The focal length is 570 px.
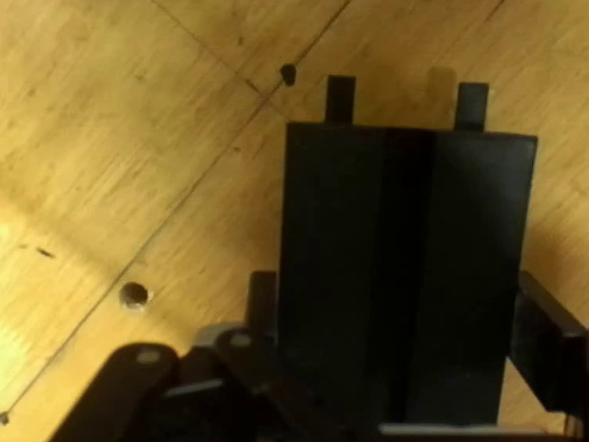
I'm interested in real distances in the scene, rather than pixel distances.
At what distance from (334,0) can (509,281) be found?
96 mm

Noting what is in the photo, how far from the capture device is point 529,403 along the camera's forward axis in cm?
19.3

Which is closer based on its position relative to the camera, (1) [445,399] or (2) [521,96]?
(1) [445,399]

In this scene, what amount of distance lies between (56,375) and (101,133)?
0.09 metres

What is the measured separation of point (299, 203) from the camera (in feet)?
0.49

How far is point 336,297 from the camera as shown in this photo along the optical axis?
15.2 cm

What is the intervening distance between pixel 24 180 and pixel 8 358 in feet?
0.21

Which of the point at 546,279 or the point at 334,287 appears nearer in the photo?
the point at 334,287

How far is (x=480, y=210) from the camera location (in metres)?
0.14

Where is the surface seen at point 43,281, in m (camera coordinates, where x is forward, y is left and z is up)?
(0.196, 0.087, -0.021)

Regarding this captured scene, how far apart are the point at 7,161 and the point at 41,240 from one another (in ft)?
0.09

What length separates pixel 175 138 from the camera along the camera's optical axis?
18.4 cm

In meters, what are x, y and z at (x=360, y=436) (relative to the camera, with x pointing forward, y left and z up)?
(0.086, -0.010, -0.032)

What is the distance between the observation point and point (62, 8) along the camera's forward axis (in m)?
0.18

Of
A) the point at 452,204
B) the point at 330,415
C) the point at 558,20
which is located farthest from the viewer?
the point at 558,20

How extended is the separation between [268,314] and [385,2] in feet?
0.33

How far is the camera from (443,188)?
14.4cm

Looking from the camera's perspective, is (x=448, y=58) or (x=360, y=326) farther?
(x=448, y=58)

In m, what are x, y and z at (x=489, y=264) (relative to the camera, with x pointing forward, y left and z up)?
(0.148, -0.050, -0.011)

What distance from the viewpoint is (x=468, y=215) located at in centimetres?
14.6

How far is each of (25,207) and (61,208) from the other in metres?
0.01

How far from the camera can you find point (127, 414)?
9.6 cm

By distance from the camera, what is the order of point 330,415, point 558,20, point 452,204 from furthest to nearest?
point 558,20 > point 452,204 > point 330,415
